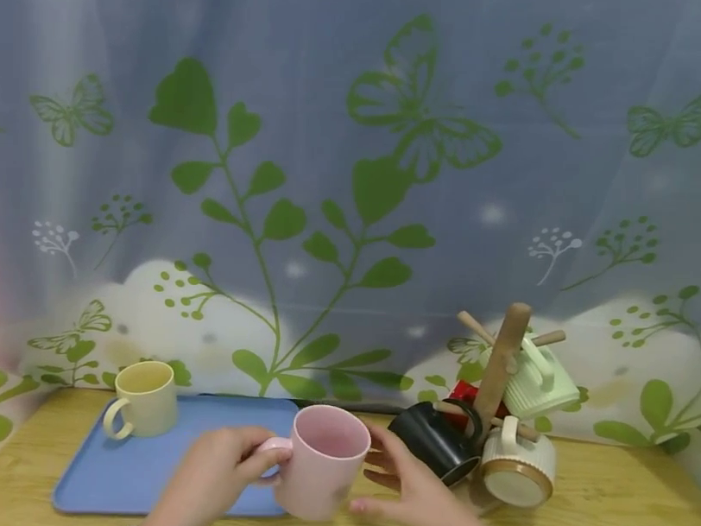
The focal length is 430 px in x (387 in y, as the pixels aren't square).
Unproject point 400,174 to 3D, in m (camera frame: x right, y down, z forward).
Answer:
(0.053, -0.106, 0.484)

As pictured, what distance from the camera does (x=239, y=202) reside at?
0.503m

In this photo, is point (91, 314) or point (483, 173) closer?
point (483, 173)

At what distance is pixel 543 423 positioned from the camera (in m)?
0.691

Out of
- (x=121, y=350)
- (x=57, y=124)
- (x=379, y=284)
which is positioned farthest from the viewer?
(x=121, y=350)

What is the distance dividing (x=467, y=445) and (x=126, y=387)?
0.478 meters

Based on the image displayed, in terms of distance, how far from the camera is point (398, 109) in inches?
17.70

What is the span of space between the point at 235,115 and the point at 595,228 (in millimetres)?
418

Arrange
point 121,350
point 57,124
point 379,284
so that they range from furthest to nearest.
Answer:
1. point 121,350
2. point 379,284
3. point 57,124

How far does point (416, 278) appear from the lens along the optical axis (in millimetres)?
554

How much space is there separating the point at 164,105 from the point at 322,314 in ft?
1.090

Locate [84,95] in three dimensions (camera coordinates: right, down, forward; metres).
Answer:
(-0.256, -0.179, 0.407)

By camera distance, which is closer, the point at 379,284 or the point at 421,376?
the point at 379,284

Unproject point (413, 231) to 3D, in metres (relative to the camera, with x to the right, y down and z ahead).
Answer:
(0.073, -0.041, 0.514)

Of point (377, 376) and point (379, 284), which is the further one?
point (377, 376)

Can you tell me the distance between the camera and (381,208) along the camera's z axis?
0.505 m

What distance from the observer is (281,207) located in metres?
0.506

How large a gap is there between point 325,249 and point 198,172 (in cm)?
18.0

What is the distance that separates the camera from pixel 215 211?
20.33 inches

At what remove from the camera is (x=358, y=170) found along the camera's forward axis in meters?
0.484

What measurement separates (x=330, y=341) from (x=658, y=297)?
0.420 m

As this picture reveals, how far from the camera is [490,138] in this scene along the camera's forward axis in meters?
0.460

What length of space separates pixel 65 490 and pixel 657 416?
0.799 m
